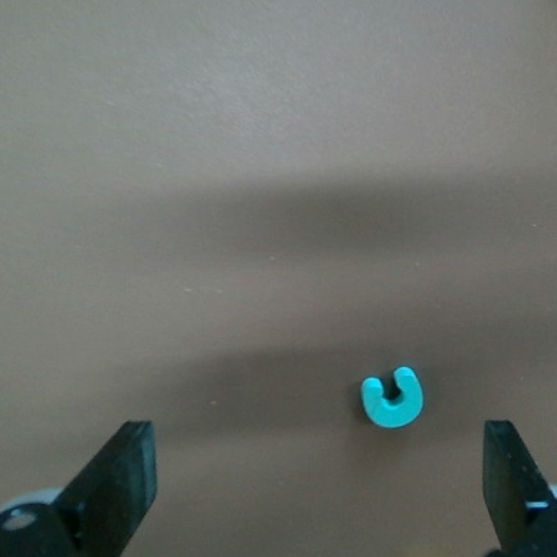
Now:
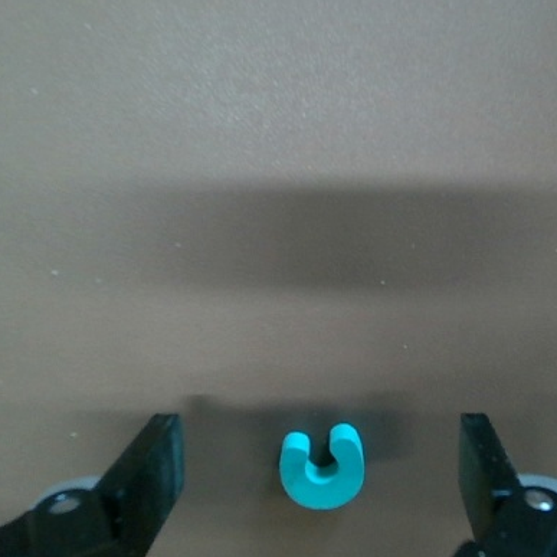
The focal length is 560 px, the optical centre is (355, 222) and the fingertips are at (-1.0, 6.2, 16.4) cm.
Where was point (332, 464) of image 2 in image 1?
[399, 395]
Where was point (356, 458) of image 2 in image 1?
[415, 387]
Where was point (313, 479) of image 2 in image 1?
[387, 407]
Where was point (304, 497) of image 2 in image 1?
[382, 419]
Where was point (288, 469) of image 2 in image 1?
[368, 402]
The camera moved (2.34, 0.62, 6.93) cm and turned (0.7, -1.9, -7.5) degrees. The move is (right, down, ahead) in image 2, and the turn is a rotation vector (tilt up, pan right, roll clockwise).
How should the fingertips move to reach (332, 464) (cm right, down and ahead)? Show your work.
Match in image 1: (399, 395)
Lens distortion: small
Corrected for the turn = (399, 395) rotated by (-0.7, 1.9, 7.5) degrees = (394, 408)
Disparity in x = 394 − 332 = 62 px
Pixels from centre = 394 − 355 = 39 px
Depth = (focal length × move right − pixels from centre × move ahead) / disparity = (560 × 2.34 − 39 × 6.93) / 62 = (1310.4 − 270.27) / 62 = 1040.13 / 62 = 16.8 cm
Right of the camera = (x − centre x) × depth / focal length = (332 − 355) × 16.8 / 560 = -0.7 cm
Down from the camera = (y − centre y) × depth / focal length = (464 − 222) × 16.8 / 560 = 7.3 cm
From the fingertips = (right, down, depth) − fingertips = (-0.7, 7.3, 16.8) − (-1.0, 6.2, 16.4) = (0.3, 1.1, 0.4) cm
Between the fingers? maybe
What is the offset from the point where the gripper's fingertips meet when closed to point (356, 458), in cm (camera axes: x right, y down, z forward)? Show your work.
Match in image 1: (415, 387)
Lens distortion: small
Corrected for the turn = (415, 387) rotated by (-0.7, 1.9, 7.5) degrees = (411, 403)
Disparity in x = 411 − 356 = 55 px
Pixels from centre = 411 − 355 = 56 px
Depth = (focal length × move right − pixels from centre × move ahead) / disparity = (560 × 2.34 − 56 × 6.93) / 55 = (1310.4 − 388.08) / 55 = 922.32 / 55 = 16.8 cm
Right of the camera = (x − centre x) × depth / focal length = (356 − 355) × 16.8 / 560 = 0.0 cm
Down from the camera = (y − centre y) × depth / focal length = (458 − 222) × 16.8 / 560 = 7.1 cm
From the fingertips = (right, down, depth) − fingertips = (0.0, 7.1, 16.8) − (-1.0, 6.2, 16.4) = (1.0, 0.9, 0.4) cm
Between the fingers? yes
